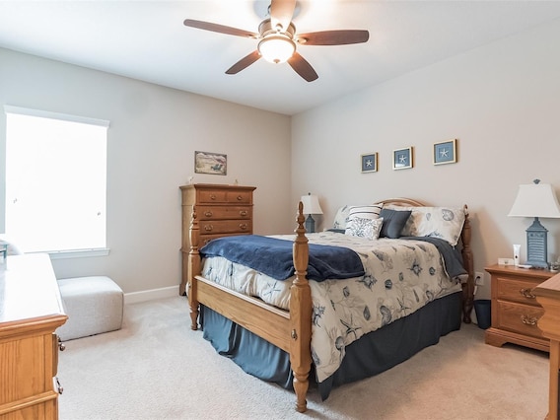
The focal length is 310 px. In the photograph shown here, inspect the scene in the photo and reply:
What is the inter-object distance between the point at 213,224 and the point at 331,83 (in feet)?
7.60

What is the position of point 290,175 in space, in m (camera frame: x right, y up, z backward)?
(0.18, 0.60, -5.29)

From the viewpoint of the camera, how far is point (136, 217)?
12.5ft

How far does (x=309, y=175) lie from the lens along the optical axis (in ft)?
16.2

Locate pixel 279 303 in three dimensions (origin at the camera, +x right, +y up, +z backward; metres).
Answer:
(0.00, -0.58, -1.93)

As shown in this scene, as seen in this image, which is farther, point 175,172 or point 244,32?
point 175,172

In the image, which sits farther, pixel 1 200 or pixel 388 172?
pixel 388 172

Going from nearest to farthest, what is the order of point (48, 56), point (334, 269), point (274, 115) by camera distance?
point (334, 269) < point (48, 56) < point (274, 115)

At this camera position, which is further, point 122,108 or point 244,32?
point 122,108

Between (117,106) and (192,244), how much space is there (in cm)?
204

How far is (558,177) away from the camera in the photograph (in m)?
2.56

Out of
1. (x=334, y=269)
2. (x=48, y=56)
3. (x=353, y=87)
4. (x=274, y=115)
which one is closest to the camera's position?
(x=334, y=269)

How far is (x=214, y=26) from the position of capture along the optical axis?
2.08m

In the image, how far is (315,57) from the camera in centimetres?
318

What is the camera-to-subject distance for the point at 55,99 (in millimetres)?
3320

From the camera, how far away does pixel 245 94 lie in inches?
167

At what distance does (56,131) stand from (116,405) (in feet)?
9.55

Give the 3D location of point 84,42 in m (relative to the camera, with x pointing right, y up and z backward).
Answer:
(-1.84, 1.57, -2.94)

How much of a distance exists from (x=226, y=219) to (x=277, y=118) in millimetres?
2075

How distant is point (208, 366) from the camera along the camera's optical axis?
7.35 feet

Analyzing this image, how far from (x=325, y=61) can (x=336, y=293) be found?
251 cm

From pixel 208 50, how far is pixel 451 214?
9.43ft

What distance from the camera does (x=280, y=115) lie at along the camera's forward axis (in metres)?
5.19
